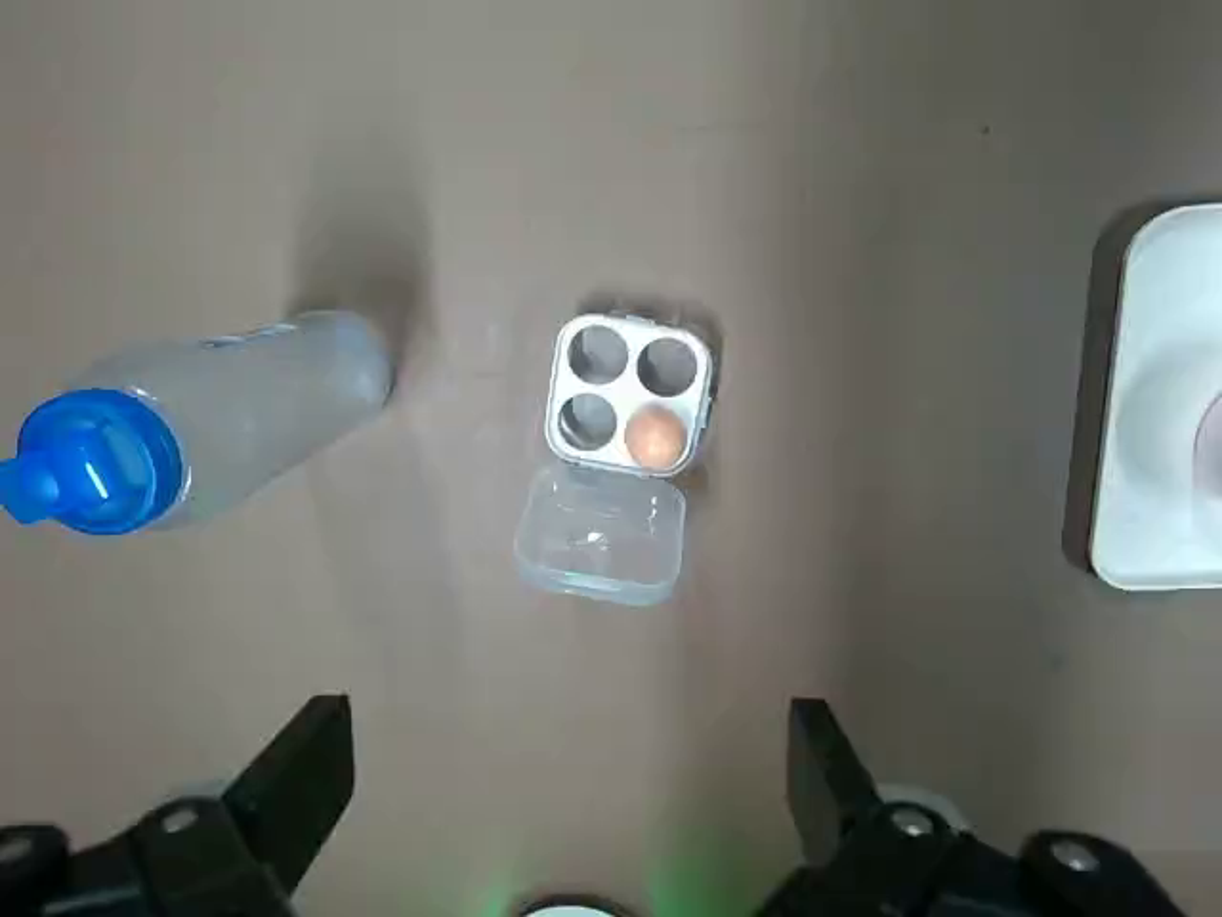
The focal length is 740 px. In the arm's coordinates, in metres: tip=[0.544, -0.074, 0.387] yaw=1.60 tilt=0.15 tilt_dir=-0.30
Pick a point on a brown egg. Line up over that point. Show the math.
Brown egg: pixel (655, 434)
Going straight down, the gripper lands at: (637, 402)
Error right in the picture ≈ 0.013 m
Error up in the picture ≈ -0.017 m
Picture right, in the arm's axes = (cos(yaw), sin(yaw)) = (cos(1.60), sin(1.60)) = (-0.029, 1.000)
Picture up, in the arm's axes = (-sin(yaw), cos(yaw)) = (-1.000, -0.029)
Move = error right * picture right + error up * picture up = 0.013 * (-0.029, 1.000) + (-0.017) * (-1.000, -0.029) = (0.017, 0.013) m
Goal = tip + move = (0.544, -0.074) + (0.017, 0.013) = (0.561, -0.061) m
Distance to move = sqrt(0.017^2 + 0.013^2) = 0.021 m
Lined up before moving (within 0.02 m)? 0.021 >= 0.02, so no
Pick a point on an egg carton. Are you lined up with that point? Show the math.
Egg carton: pixel (617, 363)
Going straight down, the gripper lands at: (637, 402)
Error right in the picture ≈ -0.013 m
Error up in the picture ≈ 0.024 m
Picture right, in the arm's axes = (cos(yaw), sin(yaw)) = (cos(1.60), sin(1.60)) = (-0.029, 1.000)
Picture up, in the arm's axes = (-sin(yaw), cos(yaw)) = (-1.000, -0.029)
Move = error right * picture right + error up * picture up = -0.013 * (-0.029, 1.000) + 0.024 * (-1.000, -0.029) = (-0.024, -0.014) m
Goal = tip + move = (0.544, -0.074) + (-0.024, -0.014) = (0.520, -0.088) m
Distance to move = sqrt((-0.024)^2 + (-0.014)^2) = 0.028 m
Lined up (within 0.02 m)? 0.028 >= 0.02, so no
